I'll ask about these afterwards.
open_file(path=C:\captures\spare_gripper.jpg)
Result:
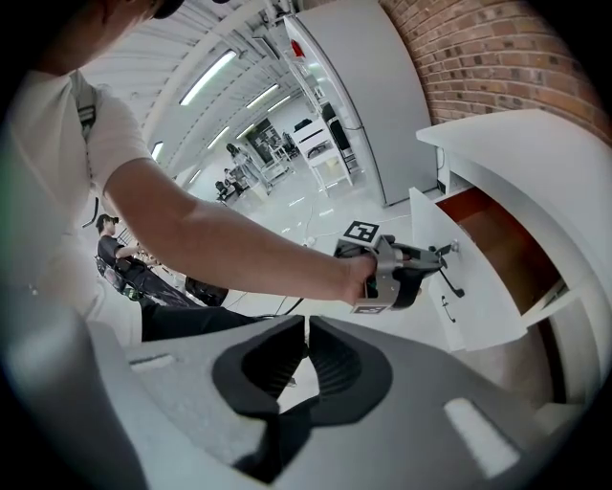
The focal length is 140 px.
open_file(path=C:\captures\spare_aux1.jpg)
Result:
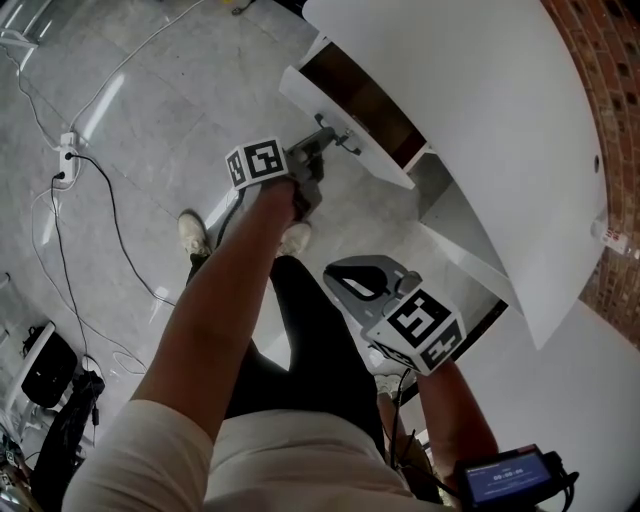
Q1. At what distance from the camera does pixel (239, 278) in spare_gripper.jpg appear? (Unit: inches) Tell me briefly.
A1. Close to 7.2 inches.

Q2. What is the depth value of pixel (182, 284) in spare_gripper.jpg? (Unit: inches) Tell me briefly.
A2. I'd say 70.8 inches.

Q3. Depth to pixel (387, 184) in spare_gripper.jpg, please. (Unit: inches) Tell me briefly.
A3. Maybe 40.1 inches.

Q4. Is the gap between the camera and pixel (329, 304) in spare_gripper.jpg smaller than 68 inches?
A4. Yes

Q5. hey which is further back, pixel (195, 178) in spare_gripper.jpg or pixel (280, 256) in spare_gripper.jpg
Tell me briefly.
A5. Pixel (195, 178) in spare_gripper.jpg, I'd say.

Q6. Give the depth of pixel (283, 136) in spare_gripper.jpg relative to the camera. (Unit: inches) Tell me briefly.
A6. The camera is 190.7 inches from pixel (283, 136) in spare_gripper.jpg.

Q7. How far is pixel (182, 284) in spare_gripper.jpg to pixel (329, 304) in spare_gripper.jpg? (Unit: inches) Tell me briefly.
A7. Straight line: 89.4 inches.

